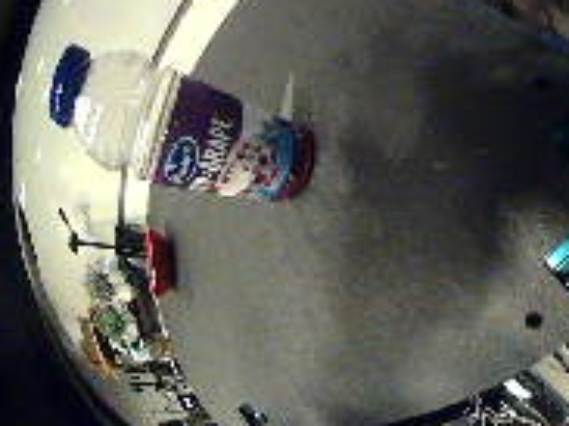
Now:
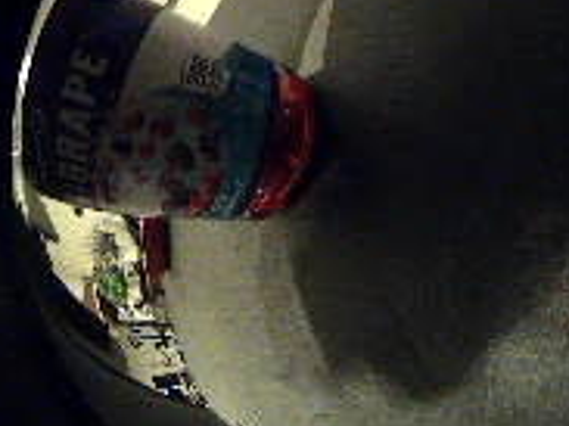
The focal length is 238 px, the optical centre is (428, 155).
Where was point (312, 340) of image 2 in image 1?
[290, 241]
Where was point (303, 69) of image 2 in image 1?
[284, 112]
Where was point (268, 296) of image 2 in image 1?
[269, 231]
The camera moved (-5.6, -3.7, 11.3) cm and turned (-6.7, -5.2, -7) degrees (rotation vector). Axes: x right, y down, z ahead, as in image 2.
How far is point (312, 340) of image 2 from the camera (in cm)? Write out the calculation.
Match in image 1: (290, 241)
Lens distortion: too large to triangulate
Depth by eye ≈ 7.2 cm
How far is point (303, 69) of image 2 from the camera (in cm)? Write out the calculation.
Match in image 1: (284, 112)
Lens distortion: too large to triangulate
Depth by eye ≈ 10.0 cm
